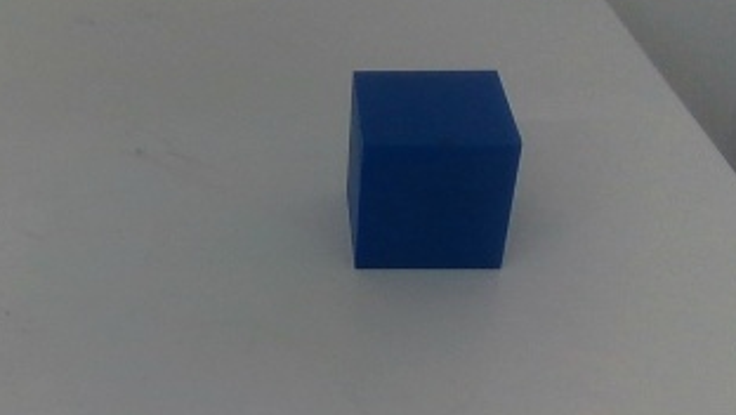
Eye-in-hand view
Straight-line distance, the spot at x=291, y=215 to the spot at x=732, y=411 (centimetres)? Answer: roughly 16.3 cm
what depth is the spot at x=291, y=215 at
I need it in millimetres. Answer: About 399 mm.
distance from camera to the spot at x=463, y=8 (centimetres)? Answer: Close to 55.8 cm.
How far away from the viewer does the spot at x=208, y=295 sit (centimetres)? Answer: Its depth is about 35.7 cm.
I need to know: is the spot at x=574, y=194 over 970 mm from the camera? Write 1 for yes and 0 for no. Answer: 0
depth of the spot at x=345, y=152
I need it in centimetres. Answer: Its depth is about 43.8 cm.
